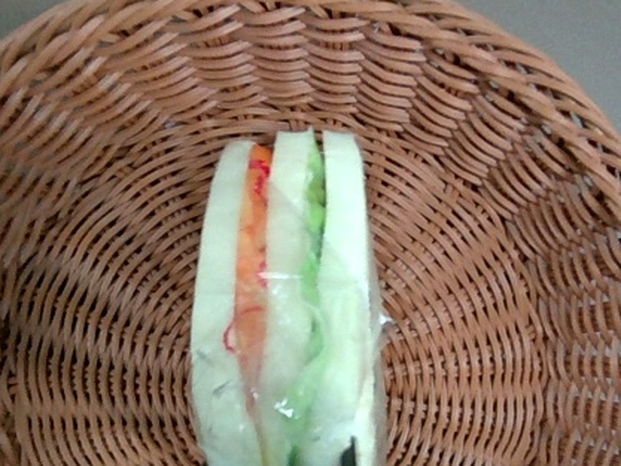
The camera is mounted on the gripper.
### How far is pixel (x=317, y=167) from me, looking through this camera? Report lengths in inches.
6.4 in

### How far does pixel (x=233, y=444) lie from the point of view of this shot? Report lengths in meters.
0.128 m

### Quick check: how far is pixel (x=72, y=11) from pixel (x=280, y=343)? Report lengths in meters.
0.121 m

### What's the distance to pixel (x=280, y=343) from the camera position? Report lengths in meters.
0.134 m

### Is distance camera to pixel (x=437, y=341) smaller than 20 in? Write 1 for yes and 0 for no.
1

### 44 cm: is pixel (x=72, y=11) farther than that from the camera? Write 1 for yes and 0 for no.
0

